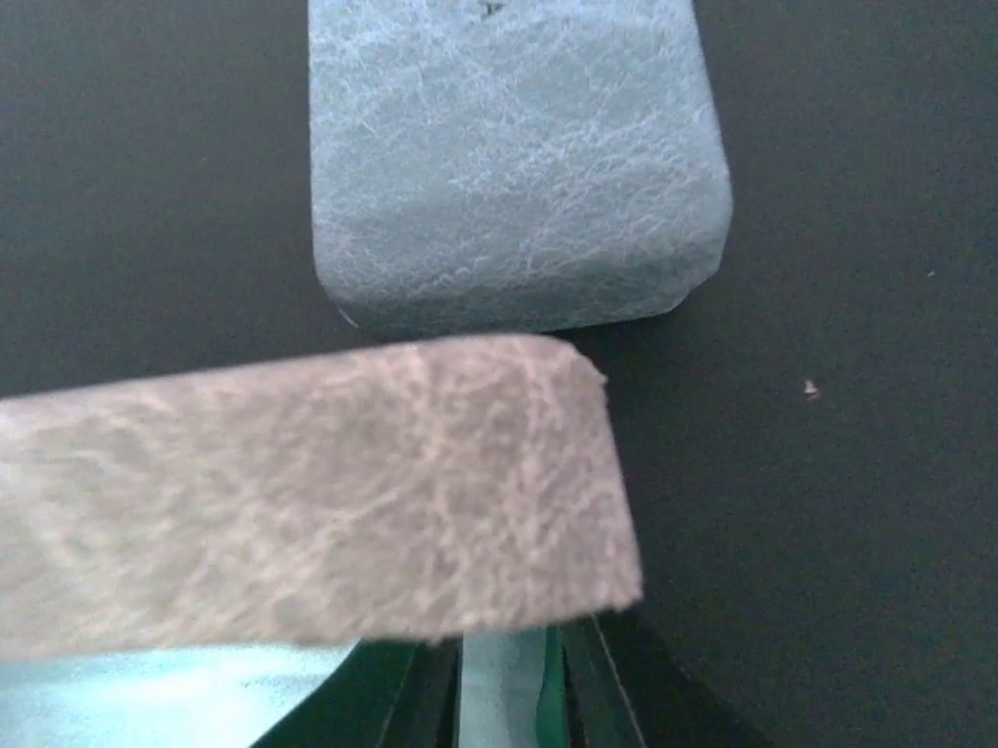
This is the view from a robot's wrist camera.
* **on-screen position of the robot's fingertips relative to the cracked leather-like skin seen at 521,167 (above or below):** below
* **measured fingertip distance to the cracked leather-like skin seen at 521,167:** 2.6 in
